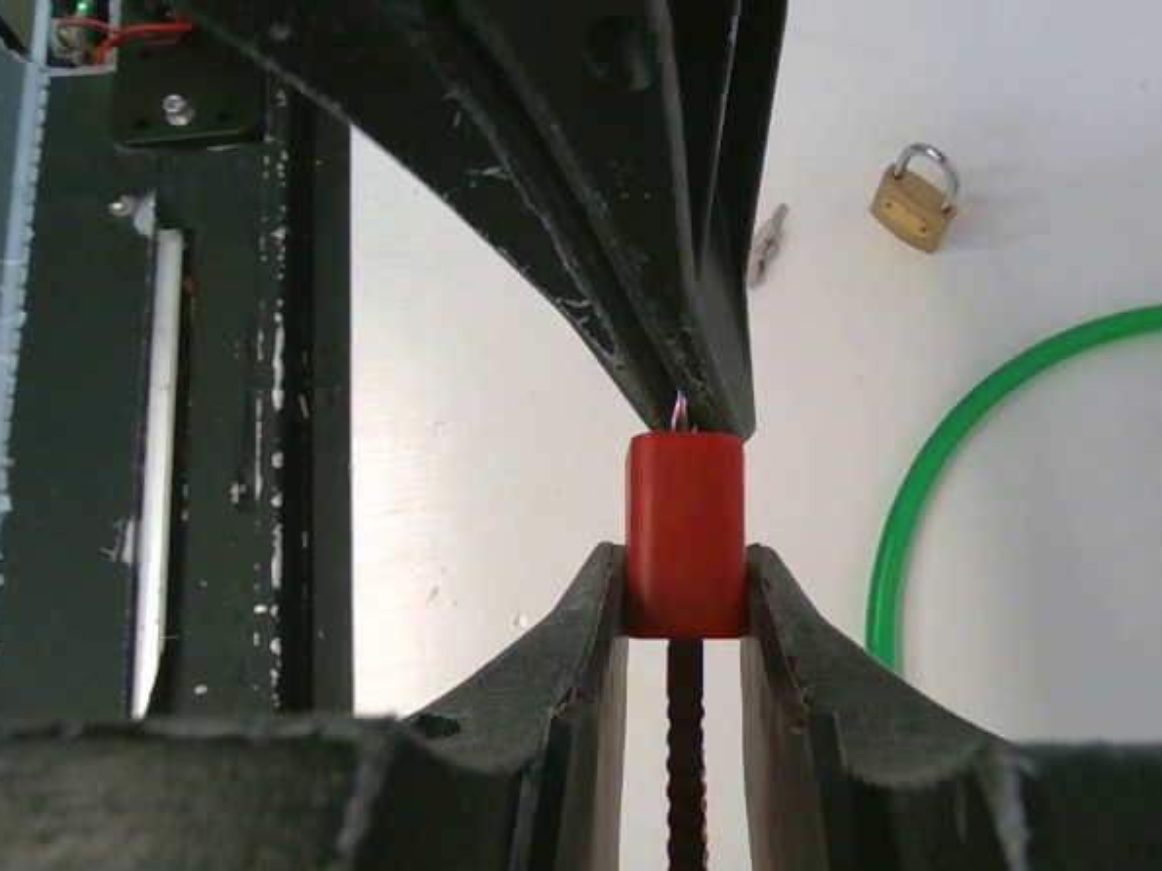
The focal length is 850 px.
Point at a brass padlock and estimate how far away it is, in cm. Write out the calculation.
Position in the image: (913, 206)
Edges: (883, 173), (956, 214)
Size in the image = sqrt((956 - 883)^2 + (214 - 173)^2) = 84 px
Physical size ≈ 3.7 cm
Distance from the camera = focal length * physical size / size in the image = 850 * 3.7 / 84 = 37.4 cm
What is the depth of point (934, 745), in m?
0.068
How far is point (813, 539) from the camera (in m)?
0.364
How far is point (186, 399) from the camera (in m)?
0.378
